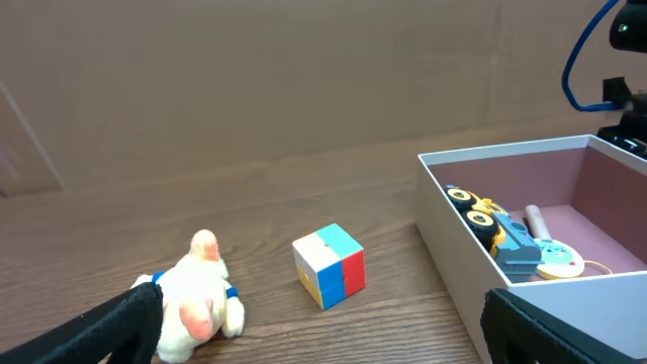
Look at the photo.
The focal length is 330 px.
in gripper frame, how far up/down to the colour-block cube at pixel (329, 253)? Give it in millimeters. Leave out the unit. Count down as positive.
112
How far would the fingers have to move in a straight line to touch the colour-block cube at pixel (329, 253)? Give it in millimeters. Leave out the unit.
198
